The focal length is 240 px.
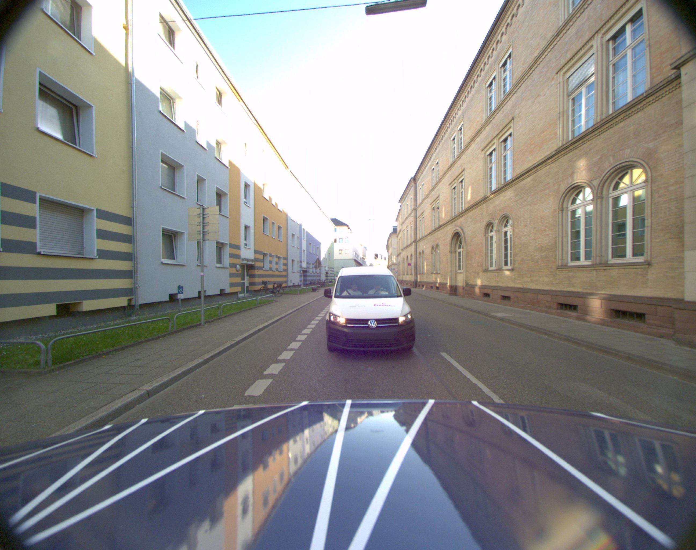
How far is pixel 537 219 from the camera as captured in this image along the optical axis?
385 inches

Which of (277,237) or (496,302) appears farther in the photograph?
(277,237)

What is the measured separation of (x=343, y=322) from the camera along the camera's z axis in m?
4.39

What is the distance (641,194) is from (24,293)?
48.7 ft

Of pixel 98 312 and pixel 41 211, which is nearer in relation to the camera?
pixel 41 211

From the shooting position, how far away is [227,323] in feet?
27.4

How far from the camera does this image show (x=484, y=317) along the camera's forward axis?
32.8 ft

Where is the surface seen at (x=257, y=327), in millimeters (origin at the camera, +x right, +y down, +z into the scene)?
(-2943, 1584, 7811)

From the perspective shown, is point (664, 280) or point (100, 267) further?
point (100, 267)

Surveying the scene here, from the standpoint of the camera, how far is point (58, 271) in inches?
231

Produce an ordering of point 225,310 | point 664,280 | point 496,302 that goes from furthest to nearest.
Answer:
point 496,302, point 225,310, point 664,280

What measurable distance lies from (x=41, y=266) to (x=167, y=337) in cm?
306

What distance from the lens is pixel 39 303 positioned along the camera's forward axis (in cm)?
547

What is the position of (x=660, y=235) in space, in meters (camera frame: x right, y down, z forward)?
(7.33, -1.00, 5.77)

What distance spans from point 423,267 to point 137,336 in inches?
1051

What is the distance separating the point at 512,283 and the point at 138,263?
591 inches

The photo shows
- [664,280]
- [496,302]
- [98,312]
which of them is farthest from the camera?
[496,302]

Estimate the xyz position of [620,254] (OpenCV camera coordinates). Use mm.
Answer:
(7899, -665, 7132)

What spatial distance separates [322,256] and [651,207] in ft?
121

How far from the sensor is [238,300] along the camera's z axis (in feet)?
48.1

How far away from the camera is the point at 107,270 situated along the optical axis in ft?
23.1

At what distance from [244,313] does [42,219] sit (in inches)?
231

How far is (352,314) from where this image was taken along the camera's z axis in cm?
467
